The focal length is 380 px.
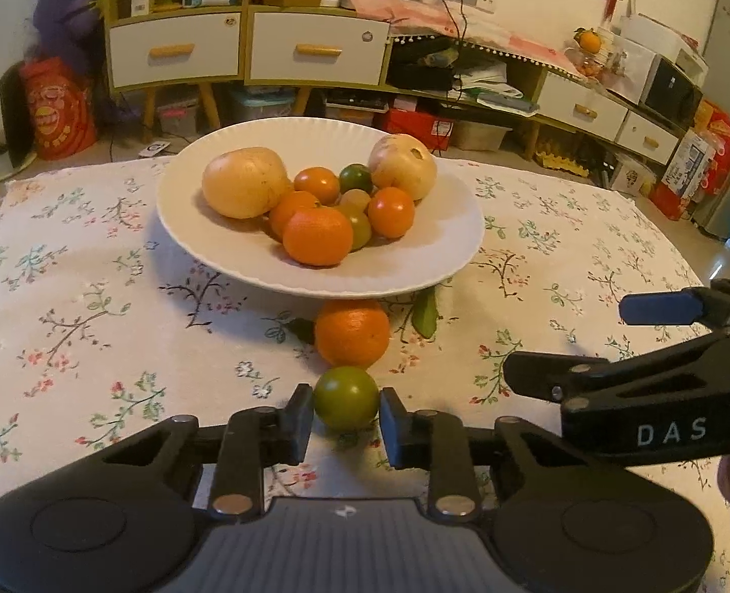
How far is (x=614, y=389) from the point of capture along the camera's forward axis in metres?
0.08

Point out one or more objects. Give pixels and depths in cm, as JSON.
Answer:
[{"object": "red bag", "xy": [57, 110], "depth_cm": 73.4}, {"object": "yellow-framed cabinet", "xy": [250, 42], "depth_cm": 77.9}]

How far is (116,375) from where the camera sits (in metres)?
0.15

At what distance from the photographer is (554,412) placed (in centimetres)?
18.5

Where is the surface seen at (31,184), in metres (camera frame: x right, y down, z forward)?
(-0.306, -0.109, 0.235)

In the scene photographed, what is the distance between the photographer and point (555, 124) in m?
1.12

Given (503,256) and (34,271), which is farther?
(503,256)

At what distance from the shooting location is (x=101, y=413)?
14.0 cm

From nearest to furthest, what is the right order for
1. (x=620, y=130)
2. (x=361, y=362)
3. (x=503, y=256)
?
(x=361, y=362)
(x=503, y=256)
(x=620, y=130)

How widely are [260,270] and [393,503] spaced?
0.441ft

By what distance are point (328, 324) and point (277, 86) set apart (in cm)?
101.9

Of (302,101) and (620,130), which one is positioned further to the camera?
(620,130)

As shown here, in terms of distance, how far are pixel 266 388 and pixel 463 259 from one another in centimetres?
12.2

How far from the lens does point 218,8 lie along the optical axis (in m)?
0.68

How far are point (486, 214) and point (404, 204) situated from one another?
0.379ft

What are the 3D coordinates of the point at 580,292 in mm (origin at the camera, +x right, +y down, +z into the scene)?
(170, -4, 262)

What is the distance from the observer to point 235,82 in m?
0.92

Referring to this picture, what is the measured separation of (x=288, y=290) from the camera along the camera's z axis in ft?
0.52
